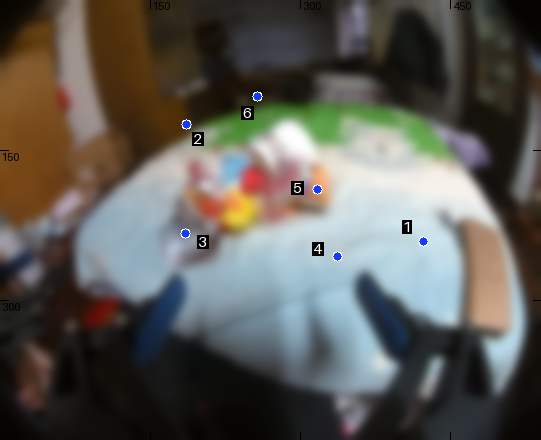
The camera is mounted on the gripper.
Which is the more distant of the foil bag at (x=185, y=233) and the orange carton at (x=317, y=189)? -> the orange carton
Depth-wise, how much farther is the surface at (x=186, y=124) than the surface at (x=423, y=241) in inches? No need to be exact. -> 30 in
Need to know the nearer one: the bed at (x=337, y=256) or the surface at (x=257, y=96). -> the bed at (x=337, y=256)
